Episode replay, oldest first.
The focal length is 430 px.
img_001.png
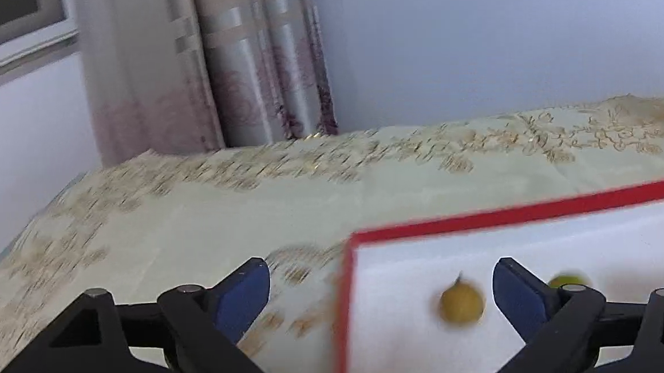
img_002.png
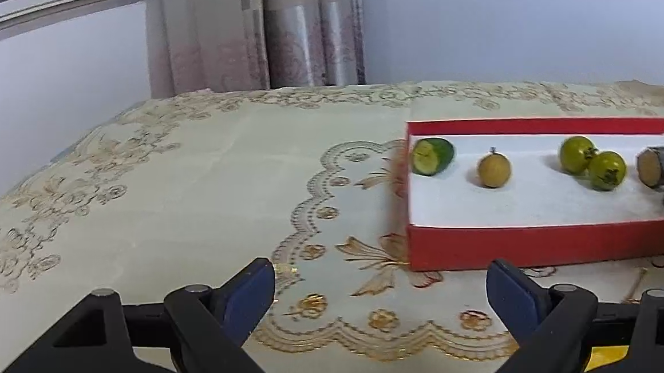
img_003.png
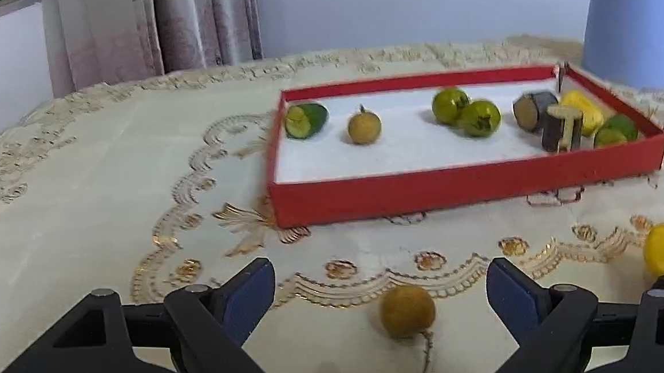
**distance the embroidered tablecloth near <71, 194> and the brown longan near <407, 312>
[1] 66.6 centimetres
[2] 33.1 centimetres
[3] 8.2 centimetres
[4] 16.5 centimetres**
[2]

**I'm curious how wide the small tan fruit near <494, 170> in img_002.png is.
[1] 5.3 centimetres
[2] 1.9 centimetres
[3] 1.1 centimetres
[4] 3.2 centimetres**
[4]

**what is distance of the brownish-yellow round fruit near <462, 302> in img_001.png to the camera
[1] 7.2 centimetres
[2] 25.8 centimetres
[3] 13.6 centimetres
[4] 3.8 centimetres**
[2]

